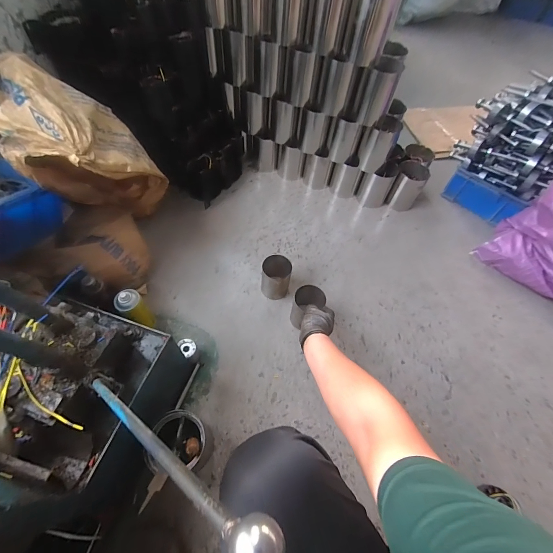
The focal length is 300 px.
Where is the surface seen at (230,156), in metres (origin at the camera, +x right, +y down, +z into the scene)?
(-0.182, -0.475, 1.168)

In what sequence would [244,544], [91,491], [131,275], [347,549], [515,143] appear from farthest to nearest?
[515,143], [131,275], [91,491], [347,549], [244,544]

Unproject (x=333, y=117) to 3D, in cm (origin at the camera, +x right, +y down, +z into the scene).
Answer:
(19.9, -55.1, 102.6)

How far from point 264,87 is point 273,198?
39.4 cm

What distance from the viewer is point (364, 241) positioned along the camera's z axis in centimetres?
111.7

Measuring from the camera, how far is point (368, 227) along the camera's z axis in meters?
1.243

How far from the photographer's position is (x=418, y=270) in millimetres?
1060

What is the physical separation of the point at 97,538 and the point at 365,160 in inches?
51.21

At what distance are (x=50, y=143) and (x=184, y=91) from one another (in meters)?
0.510

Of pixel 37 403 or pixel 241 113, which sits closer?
pixel 37 403

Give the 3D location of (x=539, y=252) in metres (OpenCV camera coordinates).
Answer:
(0.880, -0.080, 0.986)

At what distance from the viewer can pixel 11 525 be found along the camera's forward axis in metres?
0.355

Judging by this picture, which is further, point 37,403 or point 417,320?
point 417,320

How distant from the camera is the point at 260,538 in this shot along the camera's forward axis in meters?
0.147

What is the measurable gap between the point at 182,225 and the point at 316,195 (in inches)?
22.94

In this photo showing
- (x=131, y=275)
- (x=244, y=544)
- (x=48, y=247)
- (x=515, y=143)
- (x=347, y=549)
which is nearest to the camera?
(x=244, y=544)

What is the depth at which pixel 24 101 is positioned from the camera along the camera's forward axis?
61.5 centimetres

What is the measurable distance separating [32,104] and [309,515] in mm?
880

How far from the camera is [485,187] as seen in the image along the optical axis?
3.768 feet

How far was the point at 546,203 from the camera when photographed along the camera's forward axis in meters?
0.943

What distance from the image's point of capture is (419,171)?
116.6cm

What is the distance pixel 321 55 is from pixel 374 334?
87.7cm

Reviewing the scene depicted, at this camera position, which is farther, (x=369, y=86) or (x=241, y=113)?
(x=241, y=113)
